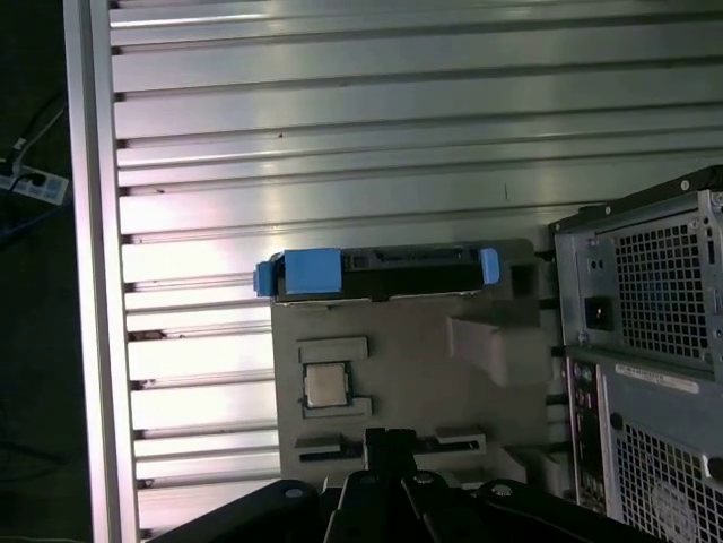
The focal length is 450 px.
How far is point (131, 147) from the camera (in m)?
0.373
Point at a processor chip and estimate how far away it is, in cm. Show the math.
Location: (325, 386)
Edges: (304, 385), (348, 385)
Apparent size = 348 − 304 = 44 px
Physical size ≈ 3.4 cm
Depth = focal length × physical size ÷ apparent size = 450 × 3.4 ÷ 44 = 34.8 cm
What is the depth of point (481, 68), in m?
0.381
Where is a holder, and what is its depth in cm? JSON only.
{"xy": [394, 339], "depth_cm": 36.1}
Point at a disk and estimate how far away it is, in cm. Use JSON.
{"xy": [383, 272], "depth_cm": 21.6}
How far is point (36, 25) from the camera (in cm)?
120.7
